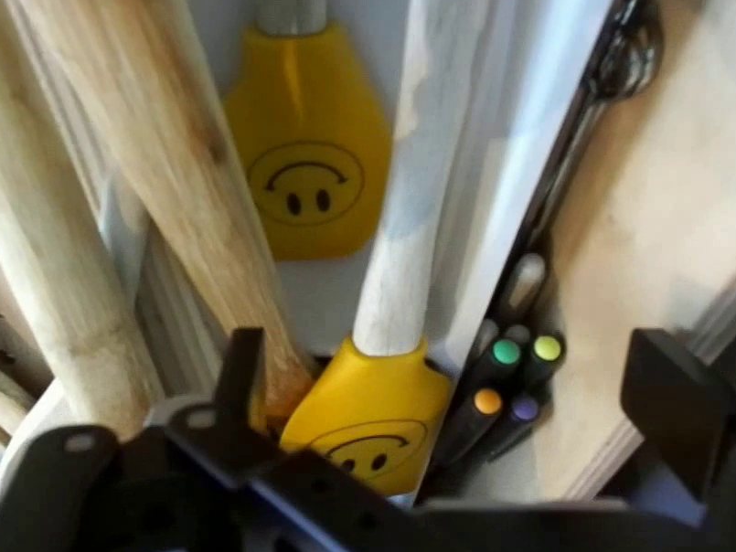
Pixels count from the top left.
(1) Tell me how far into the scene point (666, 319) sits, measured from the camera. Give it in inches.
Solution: 6.3 in
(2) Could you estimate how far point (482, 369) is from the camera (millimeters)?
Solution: 222 mm
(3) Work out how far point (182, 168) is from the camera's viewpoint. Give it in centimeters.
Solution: 13.1 cm
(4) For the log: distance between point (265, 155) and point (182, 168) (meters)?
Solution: 0.067 m
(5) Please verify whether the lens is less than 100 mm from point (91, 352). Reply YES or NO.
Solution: NO
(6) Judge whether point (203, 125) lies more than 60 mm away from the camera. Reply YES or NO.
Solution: YES
